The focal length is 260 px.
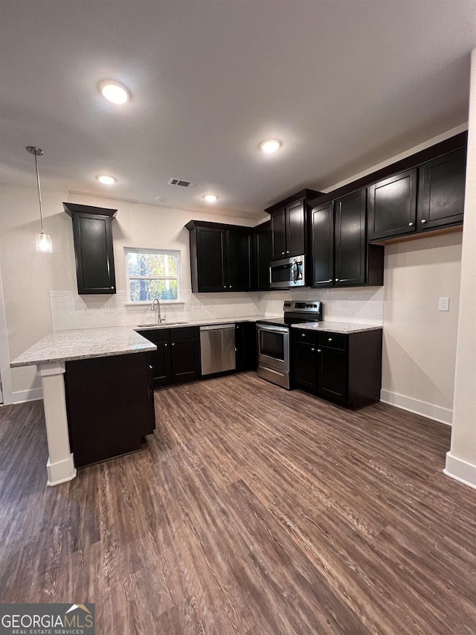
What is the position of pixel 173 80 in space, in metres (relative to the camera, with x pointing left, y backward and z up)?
(0.43, -1.75, 1.59)

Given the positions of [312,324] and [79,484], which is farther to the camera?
[312,324]

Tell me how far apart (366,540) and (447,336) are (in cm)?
203

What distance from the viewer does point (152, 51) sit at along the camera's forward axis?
1550mm

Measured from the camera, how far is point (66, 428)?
1.93m

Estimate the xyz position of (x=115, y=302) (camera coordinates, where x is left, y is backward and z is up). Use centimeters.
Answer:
(184, -395, 22)

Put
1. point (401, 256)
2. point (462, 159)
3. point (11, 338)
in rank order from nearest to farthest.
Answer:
point (462, 159) < point (401, 256) < point (11, 338)

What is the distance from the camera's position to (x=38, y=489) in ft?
6.03

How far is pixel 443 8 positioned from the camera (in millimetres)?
1352

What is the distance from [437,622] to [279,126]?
124 inches

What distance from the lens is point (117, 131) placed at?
2.26 m

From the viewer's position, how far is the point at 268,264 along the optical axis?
444cm

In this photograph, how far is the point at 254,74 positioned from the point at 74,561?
3004 mm

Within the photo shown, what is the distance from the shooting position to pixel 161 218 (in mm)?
4258

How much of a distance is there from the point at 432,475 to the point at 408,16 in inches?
110

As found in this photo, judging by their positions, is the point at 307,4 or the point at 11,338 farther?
the point at 11,338

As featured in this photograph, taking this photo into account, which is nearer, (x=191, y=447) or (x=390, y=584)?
(x=390, y=584)

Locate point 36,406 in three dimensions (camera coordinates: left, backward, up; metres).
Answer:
(2.56, -3.32, -1.13)

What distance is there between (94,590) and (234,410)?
1940 millimetres

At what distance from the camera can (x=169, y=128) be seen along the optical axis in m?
2.26

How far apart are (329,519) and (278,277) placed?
318 cm

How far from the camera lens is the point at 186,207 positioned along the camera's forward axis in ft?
14.2

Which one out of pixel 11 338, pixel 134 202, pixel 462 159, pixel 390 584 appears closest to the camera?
pixel 390 584
